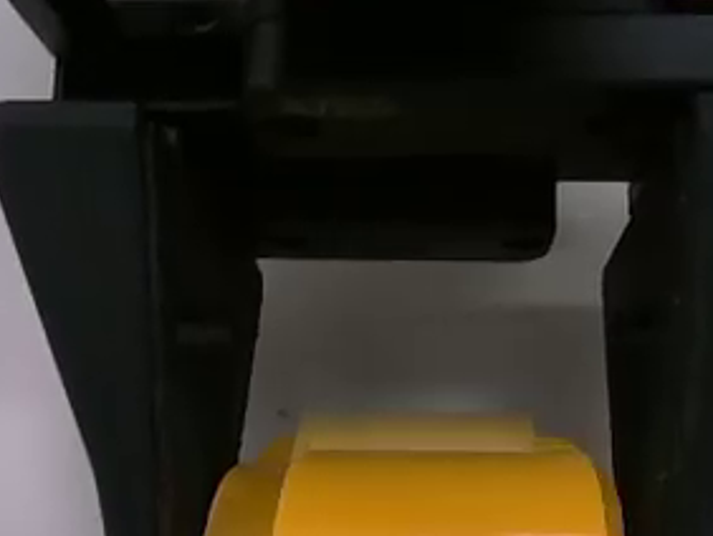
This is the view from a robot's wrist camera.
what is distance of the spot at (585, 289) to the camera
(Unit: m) About 0.191 m.
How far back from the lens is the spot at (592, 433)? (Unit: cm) About 17.0 cm.
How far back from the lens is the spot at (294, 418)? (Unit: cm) About 17.7 cm.
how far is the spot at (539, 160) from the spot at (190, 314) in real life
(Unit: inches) About 1.9 in.
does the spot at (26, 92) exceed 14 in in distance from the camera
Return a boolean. False
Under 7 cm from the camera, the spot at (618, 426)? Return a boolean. False
